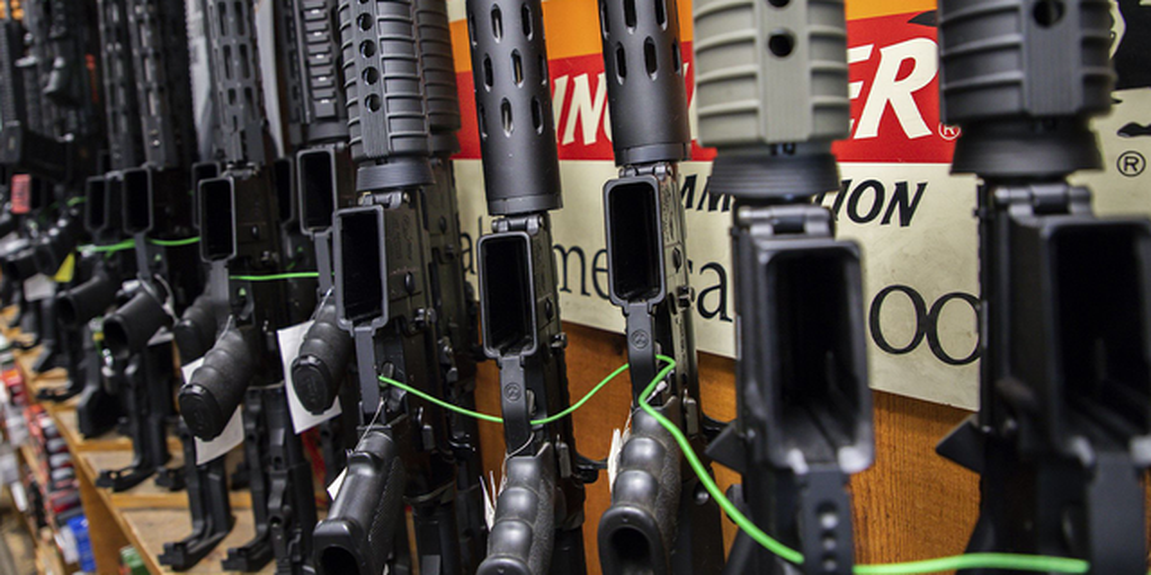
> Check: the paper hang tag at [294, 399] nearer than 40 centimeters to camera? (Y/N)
N
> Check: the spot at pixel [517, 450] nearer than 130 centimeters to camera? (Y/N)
Y
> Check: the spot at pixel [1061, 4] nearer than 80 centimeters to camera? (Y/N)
Y
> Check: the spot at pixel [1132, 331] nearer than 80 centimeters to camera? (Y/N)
Y
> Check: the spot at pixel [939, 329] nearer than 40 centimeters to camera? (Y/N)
N
